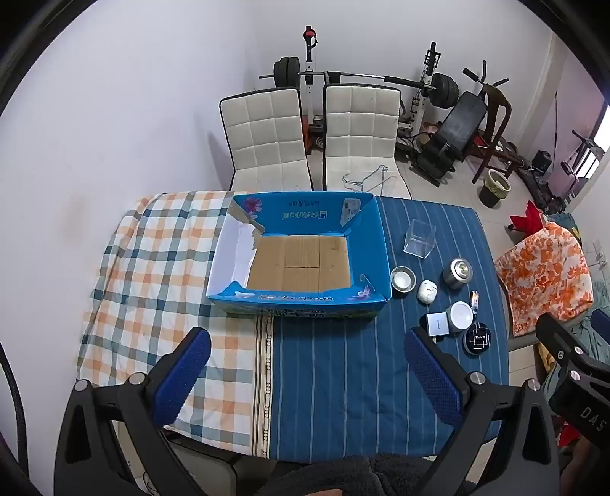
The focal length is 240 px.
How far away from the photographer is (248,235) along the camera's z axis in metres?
0.56

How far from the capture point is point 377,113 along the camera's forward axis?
3.157ft

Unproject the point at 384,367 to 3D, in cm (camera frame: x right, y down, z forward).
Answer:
(15.7, 21.7, 42.8)

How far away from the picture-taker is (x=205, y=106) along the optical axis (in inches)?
38.22

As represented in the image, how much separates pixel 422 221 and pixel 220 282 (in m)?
0.54

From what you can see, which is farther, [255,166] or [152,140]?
[255,166]

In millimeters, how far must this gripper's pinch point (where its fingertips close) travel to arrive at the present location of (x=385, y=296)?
301

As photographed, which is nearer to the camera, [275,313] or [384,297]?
[384,297]

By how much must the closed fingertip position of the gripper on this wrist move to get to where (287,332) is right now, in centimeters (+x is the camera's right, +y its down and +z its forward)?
(-4.1, 11.4, 34.2)

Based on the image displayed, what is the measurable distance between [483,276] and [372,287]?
35.9 cm

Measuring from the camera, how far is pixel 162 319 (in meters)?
0.49

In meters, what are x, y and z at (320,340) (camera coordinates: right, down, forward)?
(0.027, 0.163, 0.463)

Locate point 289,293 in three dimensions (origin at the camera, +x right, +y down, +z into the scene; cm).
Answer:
(-3.9, 7.0, 50.4)

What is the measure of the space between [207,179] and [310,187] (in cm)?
58.2

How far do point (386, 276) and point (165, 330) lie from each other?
0.51m

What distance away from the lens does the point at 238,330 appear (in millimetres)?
478

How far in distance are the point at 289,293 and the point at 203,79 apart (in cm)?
118.0

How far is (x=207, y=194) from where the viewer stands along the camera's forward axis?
0.68 m

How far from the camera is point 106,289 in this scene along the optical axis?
50.9 centimetres

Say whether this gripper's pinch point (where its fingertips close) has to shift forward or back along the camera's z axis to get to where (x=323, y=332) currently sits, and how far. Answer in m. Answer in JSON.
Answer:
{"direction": "forward", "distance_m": 0.340}

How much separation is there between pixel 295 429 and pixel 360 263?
14.73 inches

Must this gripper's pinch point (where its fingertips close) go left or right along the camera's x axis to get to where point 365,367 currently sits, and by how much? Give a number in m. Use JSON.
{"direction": "right", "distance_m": 0.118}

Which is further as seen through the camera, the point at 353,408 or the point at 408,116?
the point at 408,116

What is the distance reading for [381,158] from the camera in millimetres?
1157

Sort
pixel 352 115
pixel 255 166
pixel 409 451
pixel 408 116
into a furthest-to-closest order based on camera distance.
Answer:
pixel 408 116
pixel 255 166
pixel 352 115
pixel 409 451

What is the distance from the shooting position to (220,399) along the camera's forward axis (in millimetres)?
406

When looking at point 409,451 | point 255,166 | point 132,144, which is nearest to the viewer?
point 409,451
